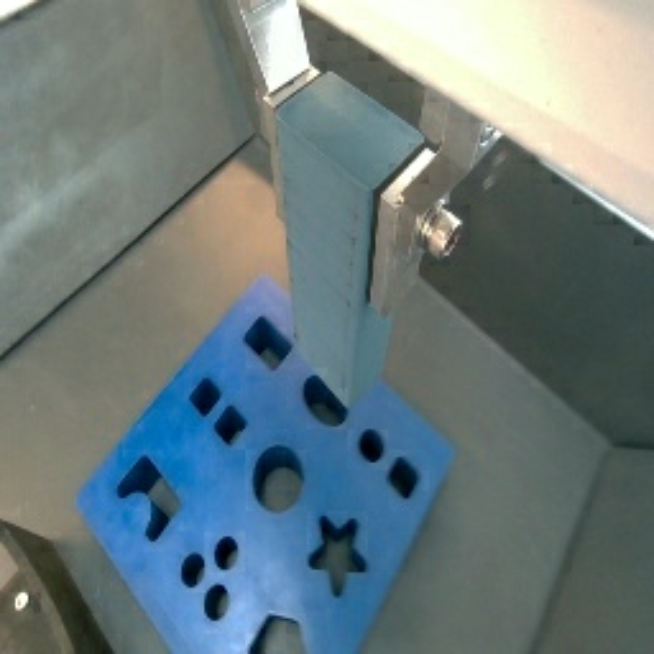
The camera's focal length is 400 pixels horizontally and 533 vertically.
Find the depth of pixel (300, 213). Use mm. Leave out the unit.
137
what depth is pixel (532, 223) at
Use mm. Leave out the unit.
367
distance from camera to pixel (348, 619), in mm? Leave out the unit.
292
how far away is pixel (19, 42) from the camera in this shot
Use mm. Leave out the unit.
428
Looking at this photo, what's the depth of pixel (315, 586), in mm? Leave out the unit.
300
